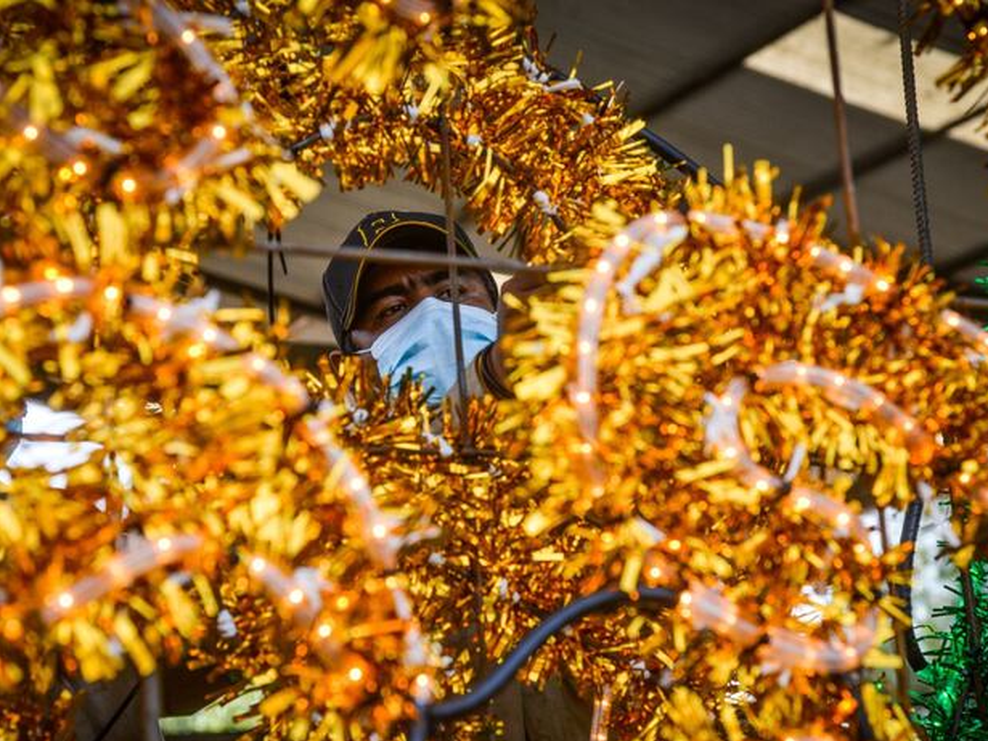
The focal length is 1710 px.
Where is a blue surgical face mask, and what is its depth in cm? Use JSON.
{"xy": [432, 344], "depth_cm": 221.4}
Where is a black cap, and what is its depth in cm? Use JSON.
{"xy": [384, 240], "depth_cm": 231.9}
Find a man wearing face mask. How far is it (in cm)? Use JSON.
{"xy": [429, 356], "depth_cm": 220.6}
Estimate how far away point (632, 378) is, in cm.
148.4
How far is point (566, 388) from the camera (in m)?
1.472
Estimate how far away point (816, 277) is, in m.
1.525
